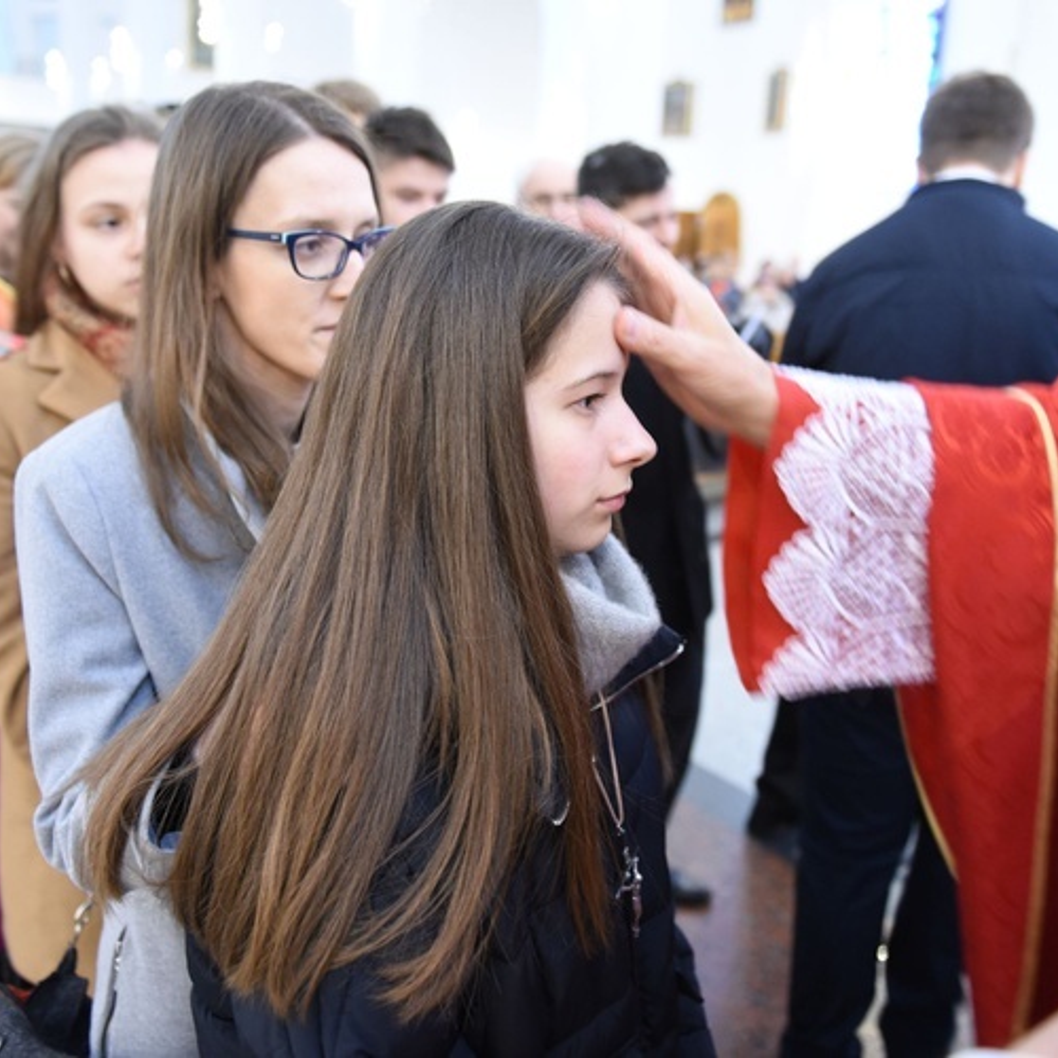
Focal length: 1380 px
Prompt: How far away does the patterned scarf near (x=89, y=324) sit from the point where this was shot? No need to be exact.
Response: 170 centimetres

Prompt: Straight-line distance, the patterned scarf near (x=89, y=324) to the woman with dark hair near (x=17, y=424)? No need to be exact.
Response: 18 centimetres

